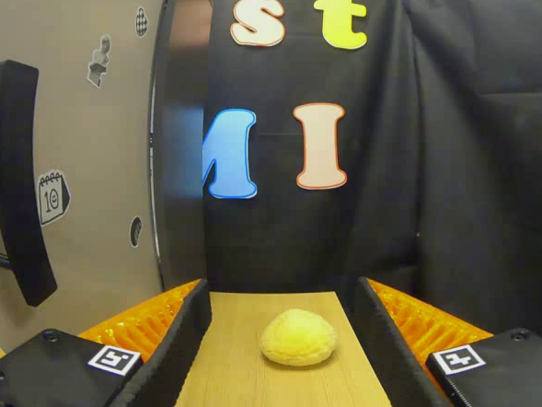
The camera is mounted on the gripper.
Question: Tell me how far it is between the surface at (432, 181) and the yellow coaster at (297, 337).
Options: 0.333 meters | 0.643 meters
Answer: 0.643 meters

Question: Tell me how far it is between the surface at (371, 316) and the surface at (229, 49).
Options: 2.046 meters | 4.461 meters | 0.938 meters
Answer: 0.938 meters

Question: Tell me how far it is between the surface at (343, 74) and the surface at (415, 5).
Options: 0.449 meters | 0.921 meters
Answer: 0.449 meters

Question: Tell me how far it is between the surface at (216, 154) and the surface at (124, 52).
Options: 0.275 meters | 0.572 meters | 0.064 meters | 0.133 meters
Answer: 0.572 meters

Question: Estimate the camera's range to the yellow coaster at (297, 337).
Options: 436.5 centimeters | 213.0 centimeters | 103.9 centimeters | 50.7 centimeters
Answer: 50.7 centimeters

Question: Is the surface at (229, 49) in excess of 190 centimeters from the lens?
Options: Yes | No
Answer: No

